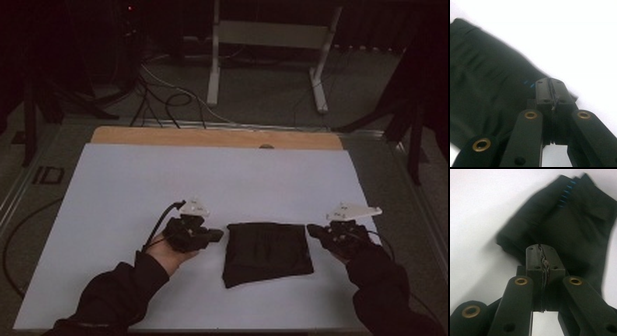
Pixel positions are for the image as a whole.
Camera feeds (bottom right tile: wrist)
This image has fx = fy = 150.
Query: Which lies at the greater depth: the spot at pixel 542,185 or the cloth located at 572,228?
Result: spot at pixel 542,185
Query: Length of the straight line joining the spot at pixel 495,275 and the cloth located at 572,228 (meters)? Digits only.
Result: 0.117
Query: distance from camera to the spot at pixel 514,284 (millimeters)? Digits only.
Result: 71
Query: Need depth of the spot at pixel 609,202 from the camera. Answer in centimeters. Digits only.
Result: 25.8
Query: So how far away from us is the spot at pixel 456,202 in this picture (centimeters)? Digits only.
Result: 19.6
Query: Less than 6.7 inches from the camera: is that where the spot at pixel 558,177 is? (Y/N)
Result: N.
